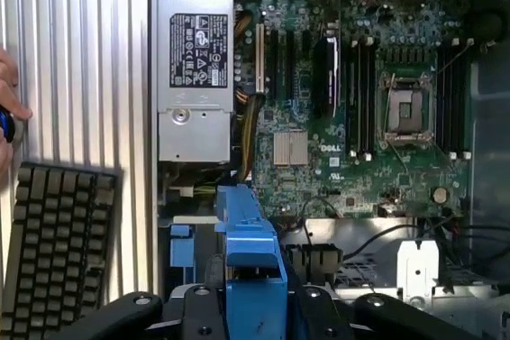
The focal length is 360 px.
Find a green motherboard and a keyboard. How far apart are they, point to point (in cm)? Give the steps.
Green motherboard: pixel (307, 163), depth ≈ 46.0 cm
Keyboard: pixel (63, 206), depth ≈ 45.0 cm
Offset across the image ≈ 31.8 cm
Depth offset = 46.0 − 45.0 = 1.0 cm
Total distance = √(offset across the image² + depth offset²) = √(31.8² + 1.0²) = 31.8 cm
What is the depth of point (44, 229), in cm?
44.7
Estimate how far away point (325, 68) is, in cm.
39.9
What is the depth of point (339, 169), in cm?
47.2
